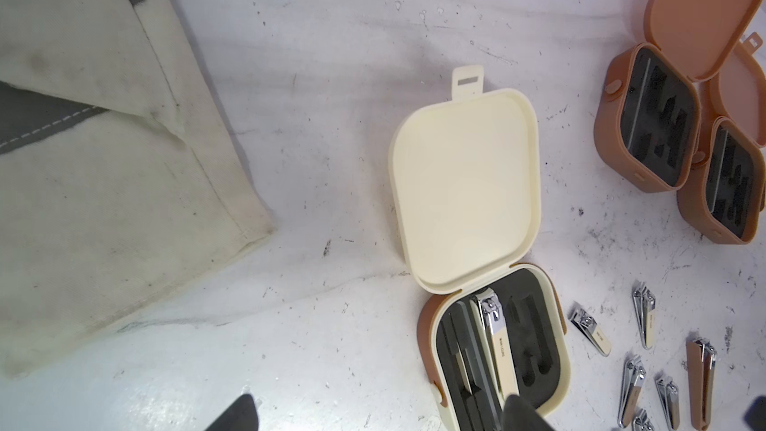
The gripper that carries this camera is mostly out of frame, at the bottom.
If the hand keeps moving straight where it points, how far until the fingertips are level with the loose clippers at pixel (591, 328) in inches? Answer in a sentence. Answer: Depth-wise, along the approach, the loose clippers at pixel (591, 328) lie in front of the fingers by 5.2in.
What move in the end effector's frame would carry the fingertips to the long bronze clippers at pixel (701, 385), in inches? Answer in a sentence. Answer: The fingertips will meet the long bronze clippers at pixel (701, 385) after a gripper-frame move of 12.5in to the right, 6.7in down and 5.8in forward.
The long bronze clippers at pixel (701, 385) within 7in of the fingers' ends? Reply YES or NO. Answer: NO
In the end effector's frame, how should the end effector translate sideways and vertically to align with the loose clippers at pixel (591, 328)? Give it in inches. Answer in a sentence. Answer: To line the gripper up with the loose clippers at pixel (591, 328) in its own frame, it should move 6.7in to the right and 3.4in down.
